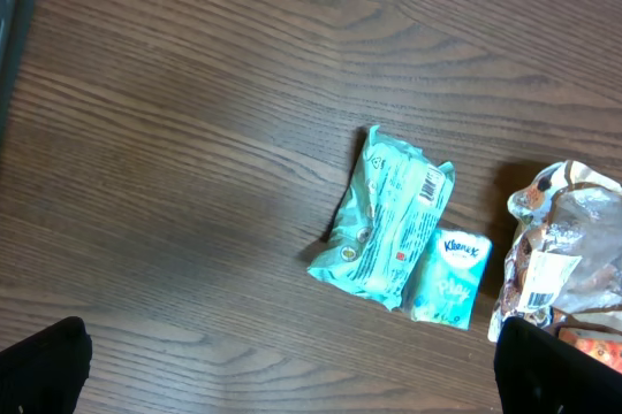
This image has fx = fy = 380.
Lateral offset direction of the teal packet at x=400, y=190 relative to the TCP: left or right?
right

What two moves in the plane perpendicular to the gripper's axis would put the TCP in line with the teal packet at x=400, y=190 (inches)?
right 3.6, down 1.4

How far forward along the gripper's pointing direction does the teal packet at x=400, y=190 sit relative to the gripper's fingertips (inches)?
7.1

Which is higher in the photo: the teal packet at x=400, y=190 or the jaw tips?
the teal packet at x=400, y=190

